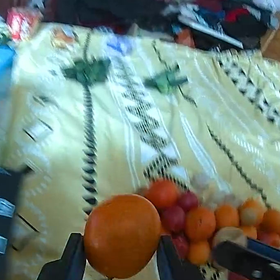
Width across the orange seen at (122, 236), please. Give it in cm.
3.1
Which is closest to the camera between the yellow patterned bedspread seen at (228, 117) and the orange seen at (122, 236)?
orange
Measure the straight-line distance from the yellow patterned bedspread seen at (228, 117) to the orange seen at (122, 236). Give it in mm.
677
